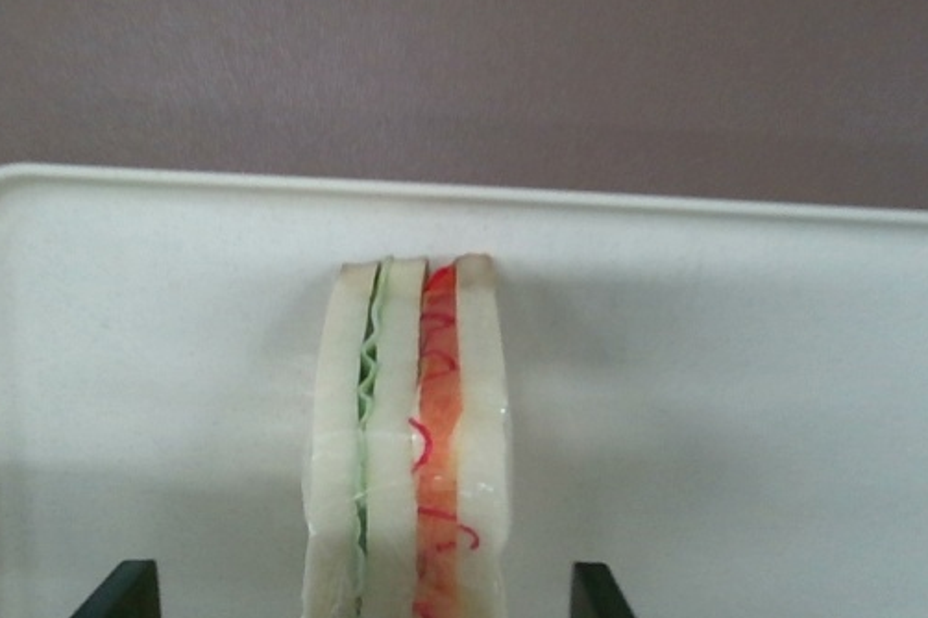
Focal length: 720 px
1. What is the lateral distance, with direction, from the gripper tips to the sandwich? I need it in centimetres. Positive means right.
1.0
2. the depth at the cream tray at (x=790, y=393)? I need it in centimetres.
22.9
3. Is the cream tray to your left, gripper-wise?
No
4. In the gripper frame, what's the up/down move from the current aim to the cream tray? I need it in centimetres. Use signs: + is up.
2.6
